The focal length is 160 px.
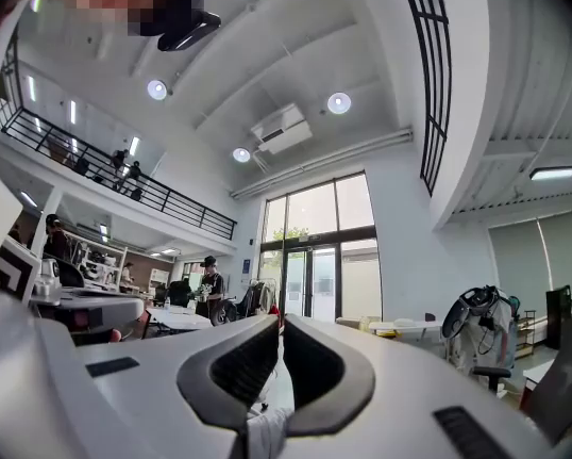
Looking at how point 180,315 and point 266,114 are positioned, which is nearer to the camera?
point 180,315

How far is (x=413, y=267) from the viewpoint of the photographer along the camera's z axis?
9.010ft

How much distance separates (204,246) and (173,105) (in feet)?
16.301

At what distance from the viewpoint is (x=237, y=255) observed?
5.594m

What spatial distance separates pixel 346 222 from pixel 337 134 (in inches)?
115.13

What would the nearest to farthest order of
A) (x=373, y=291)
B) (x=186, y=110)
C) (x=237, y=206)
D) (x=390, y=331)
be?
1. (x=390, y=331)
2. (x=373, y=291)
3. (x=186, y=110)
4. (x=237, y=206)

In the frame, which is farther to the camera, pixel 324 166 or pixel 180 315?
pixel 324 166

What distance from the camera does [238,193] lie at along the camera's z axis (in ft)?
20.023

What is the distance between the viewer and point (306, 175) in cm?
502.4

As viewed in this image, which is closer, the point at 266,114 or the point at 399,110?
the point at 399,110

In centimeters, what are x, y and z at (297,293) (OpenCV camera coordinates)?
(31.1, 176.4, 422.0)

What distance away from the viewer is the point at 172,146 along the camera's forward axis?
4.542m

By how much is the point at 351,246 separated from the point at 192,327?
3.677 metres

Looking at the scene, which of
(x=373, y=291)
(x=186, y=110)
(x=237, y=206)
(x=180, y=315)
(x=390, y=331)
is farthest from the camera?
(x=237, y=206)

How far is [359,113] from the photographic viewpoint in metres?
3.922

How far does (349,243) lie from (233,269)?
13.066 ft

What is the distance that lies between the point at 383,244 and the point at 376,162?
229.0cm

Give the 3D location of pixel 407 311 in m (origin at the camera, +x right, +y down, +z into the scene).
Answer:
(2.457, 1.618, 2.536)

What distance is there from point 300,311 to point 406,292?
8.640ft

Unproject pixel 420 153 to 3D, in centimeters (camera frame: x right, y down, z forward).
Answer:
(320.5, -184.2, 299.7)

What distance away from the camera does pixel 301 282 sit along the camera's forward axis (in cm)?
426.3

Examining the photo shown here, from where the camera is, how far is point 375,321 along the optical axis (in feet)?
9.599

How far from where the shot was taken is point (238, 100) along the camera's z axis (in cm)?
402.1
